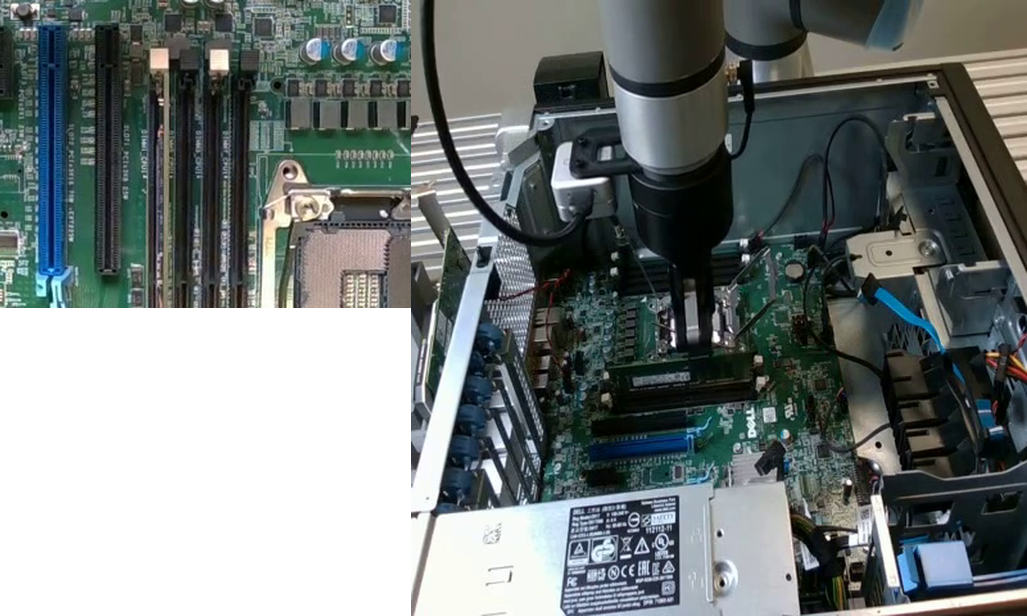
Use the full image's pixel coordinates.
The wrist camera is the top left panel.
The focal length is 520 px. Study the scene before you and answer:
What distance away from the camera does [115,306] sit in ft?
0.647

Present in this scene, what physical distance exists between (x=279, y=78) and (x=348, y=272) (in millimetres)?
78

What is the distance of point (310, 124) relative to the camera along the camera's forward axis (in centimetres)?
20.0

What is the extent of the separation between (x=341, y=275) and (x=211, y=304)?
0.050 m

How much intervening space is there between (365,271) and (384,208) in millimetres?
25

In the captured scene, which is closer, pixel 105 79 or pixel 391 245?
pixel 105 79

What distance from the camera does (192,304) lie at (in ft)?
0.655

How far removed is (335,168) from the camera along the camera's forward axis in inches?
8.11

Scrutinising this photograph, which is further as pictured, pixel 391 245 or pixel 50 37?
pixel 391 245

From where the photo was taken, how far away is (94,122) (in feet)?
0.633

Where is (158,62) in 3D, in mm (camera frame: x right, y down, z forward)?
(-16, -31, 177)

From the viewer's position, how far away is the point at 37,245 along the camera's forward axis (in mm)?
187

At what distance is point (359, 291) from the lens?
0.208 m

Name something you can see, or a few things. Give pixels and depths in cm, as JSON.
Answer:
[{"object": "open processor socket", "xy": [361, 297], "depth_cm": 20.9}]

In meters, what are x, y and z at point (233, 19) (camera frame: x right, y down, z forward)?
(0.010, -0.051, 0.199)

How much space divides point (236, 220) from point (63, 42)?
0.302ft

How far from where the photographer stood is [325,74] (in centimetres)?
20.4
